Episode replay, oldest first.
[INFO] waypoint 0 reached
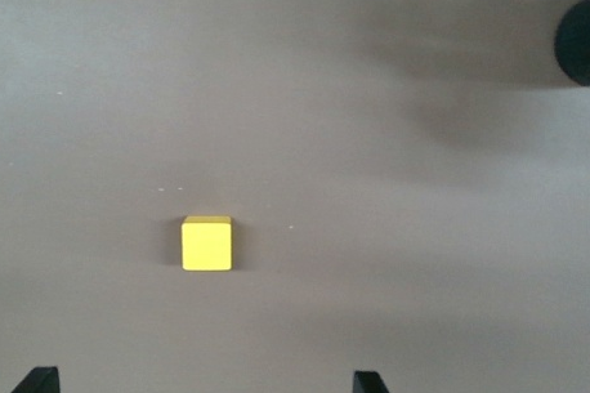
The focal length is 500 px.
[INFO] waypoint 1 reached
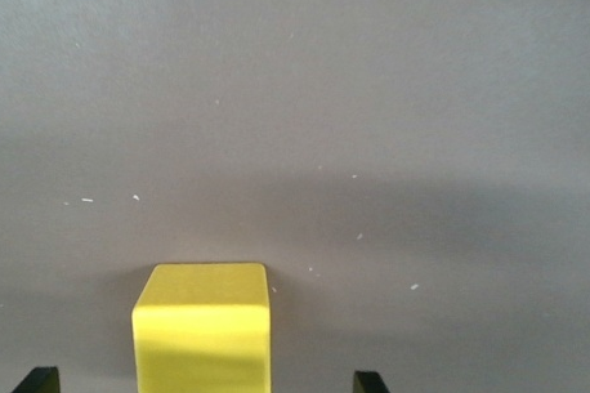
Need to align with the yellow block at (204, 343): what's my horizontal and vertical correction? 3 mm to the left and 8 mm up
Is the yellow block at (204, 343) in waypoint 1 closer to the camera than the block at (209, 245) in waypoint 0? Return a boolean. true
